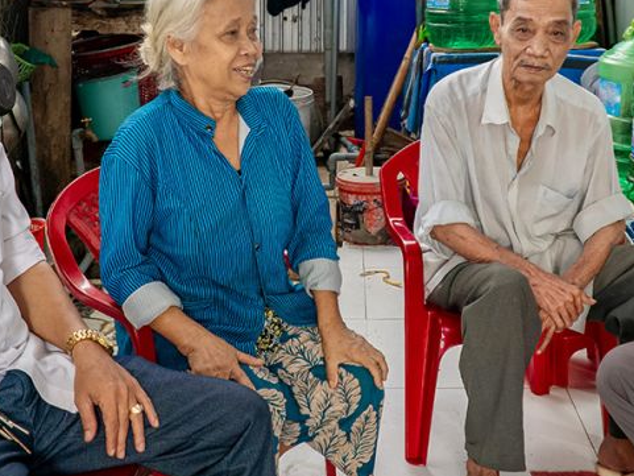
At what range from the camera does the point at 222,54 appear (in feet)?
7.00

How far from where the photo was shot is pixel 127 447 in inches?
69.9

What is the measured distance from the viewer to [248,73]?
2.17m

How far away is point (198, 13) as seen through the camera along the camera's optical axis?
2134 mm

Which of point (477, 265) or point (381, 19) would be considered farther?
point (381, 19)

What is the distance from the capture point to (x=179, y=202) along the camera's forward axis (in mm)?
2149

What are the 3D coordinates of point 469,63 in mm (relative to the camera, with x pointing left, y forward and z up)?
(-685, 4607, 780)

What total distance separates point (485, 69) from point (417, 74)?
2.20 m

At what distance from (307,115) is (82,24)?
1.57m

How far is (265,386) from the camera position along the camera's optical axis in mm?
2138

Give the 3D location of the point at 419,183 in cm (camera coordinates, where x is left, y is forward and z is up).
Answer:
(-27, 274, 14)

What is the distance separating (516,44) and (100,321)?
1.88 metres

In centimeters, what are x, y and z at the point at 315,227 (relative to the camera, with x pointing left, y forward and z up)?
(0, 231, 2)

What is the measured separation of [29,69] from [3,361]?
244cm

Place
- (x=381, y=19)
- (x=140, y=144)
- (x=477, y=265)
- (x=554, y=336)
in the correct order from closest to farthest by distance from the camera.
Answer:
(x=140, y=144), (x=477, y=265), (x=554, y=336), (x=381, y=19)

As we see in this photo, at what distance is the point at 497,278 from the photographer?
2.42 m

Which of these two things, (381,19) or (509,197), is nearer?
(509,197)

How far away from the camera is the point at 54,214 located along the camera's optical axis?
2.37 meters

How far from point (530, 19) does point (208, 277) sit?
1036 mm

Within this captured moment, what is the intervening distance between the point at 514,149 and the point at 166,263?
0.98 m

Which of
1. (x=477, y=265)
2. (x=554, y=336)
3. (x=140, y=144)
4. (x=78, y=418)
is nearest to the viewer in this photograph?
(x=78, y=418)

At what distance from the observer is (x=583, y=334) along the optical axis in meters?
2.75

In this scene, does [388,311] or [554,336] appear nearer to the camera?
[554,336]
